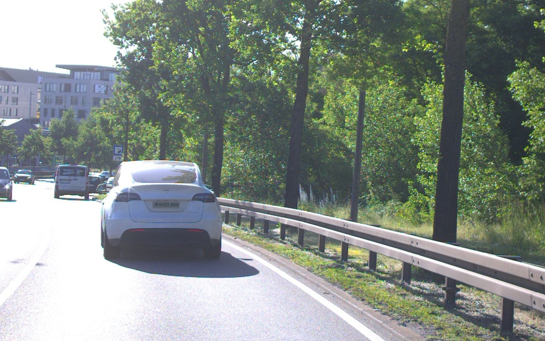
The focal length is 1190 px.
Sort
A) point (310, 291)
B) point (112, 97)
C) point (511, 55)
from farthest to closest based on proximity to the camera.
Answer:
point (112, 97), point (511, 55), point (310, 291)

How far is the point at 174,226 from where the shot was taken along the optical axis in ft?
59.6

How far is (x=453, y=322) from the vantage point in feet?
36.3

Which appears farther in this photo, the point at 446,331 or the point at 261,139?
the point at 261,139

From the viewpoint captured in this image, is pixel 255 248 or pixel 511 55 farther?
pixel 511 55

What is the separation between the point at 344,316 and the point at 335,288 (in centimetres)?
238

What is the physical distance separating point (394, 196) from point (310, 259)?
26.2 metres

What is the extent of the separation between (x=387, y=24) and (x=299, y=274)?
8.52 meters

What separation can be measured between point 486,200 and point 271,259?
16.6 meters

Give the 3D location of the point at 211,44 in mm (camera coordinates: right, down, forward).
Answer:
(-2049, -4184, 39737)

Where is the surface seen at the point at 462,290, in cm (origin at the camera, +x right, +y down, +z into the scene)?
(196, 123, 1232)

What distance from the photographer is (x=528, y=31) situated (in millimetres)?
50268

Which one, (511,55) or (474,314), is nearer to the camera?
(474,314)

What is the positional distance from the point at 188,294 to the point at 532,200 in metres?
16.1

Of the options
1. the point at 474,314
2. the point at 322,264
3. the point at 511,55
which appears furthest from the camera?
the point at 511,55

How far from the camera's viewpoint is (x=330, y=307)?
12.9 meters

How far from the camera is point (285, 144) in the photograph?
183 feet

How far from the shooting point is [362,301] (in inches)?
518

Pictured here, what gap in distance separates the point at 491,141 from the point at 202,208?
50.1 feet

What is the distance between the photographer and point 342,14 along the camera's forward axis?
25.4 metres

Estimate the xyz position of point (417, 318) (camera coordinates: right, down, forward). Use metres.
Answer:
(1.36, 1.38, 11.22)

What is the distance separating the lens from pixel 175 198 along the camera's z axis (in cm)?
1823

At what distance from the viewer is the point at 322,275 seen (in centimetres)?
1613
